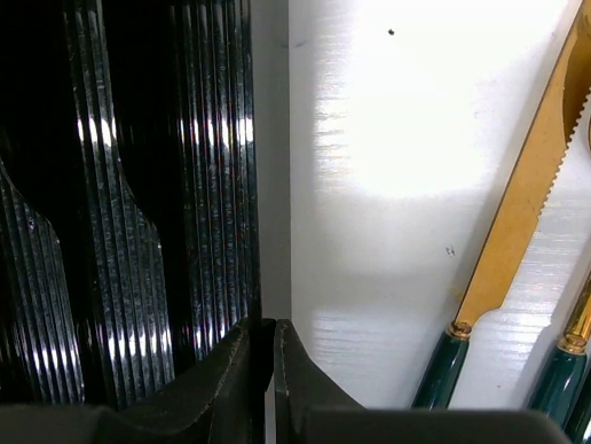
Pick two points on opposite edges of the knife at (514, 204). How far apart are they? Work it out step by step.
Real span ≈ 1.3 cm
Edges: (501, 199), (538, 215)
Apparent span = √((538 − 501)² + (215 − 199)²) = 40 px
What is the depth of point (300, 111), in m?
0.15
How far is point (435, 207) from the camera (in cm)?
15.4
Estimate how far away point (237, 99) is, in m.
0.15
